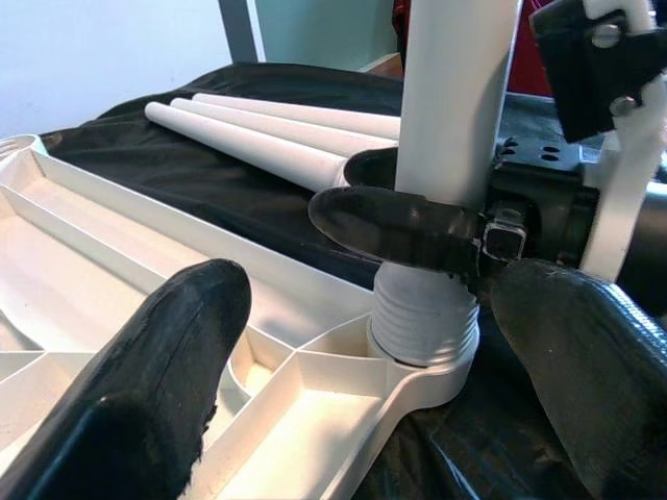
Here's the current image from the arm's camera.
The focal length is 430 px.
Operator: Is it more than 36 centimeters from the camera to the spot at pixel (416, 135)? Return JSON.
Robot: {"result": false}
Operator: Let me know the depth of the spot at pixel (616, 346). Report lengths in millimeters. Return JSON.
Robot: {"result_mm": 63}
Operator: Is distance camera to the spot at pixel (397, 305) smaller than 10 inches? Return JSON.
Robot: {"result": true}
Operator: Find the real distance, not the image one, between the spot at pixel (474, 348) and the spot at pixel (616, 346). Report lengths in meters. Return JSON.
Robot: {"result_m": 0.136}
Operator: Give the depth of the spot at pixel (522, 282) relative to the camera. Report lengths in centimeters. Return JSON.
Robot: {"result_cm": 8.9}
